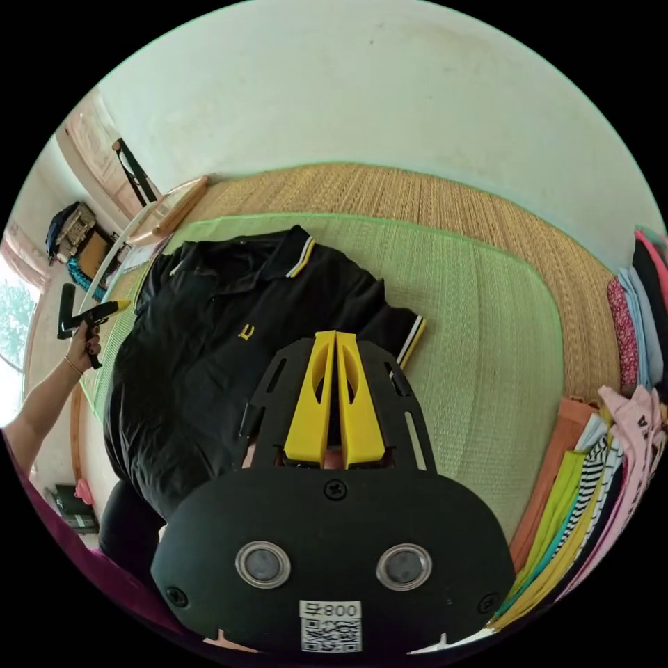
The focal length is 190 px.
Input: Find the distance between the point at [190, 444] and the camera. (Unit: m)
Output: Roughly 0.24 m.
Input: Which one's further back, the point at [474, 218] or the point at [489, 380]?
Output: The point at [474, 218].
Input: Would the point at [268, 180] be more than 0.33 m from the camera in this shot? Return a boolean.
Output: True
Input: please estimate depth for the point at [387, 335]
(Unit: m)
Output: Roughly 0.26 m.
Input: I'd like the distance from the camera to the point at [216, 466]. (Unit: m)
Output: Roughly 0.23 m.
